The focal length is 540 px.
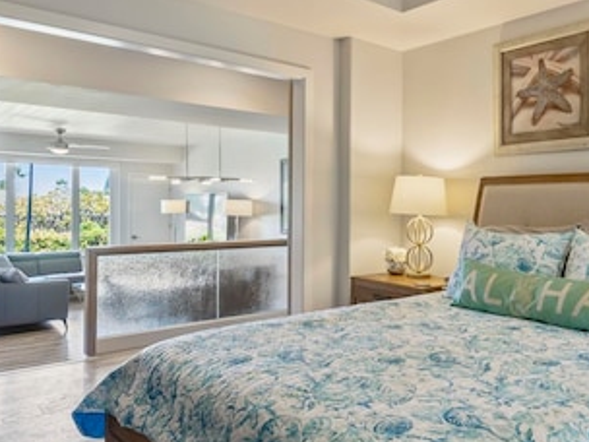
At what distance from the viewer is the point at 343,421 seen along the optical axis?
1257 mm

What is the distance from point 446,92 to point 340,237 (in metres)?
1.36

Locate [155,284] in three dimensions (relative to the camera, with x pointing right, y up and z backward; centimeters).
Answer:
(-120, -58, -525)

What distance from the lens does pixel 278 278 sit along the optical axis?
578cm

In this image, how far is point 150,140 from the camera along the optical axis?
31.8 ft

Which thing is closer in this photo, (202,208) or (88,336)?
(88,336)

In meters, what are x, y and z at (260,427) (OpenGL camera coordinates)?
(-0.07, -0.51, -1.38)

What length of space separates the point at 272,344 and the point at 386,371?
48 centimetres

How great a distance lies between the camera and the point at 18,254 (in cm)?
844

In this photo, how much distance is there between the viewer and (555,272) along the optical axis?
2433mm

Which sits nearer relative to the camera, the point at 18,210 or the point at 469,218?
the point at 469,218

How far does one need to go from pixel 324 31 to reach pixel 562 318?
2726mm

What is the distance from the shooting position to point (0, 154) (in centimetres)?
938

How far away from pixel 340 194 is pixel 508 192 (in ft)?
4.28

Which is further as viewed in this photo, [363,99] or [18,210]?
[18,210]

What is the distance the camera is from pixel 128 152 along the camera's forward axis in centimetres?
1011

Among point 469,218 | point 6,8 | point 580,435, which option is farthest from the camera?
point 469,218

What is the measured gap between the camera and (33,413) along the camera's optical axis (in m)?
3.62

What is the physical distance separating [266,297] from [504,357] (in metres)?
4.18

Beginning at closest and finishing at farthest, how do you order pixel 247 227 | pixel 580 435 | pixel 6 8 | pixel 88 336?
pixel 580 435 → pixel 6 8 → pixel 88 336 → pixel 247 227

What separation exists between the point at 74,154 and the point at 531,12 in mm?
8221

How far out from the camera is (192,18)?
3.52m

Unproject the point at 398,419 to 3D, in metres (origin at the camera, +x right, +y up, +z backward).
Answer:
(0.25, -0.47, -1.24)
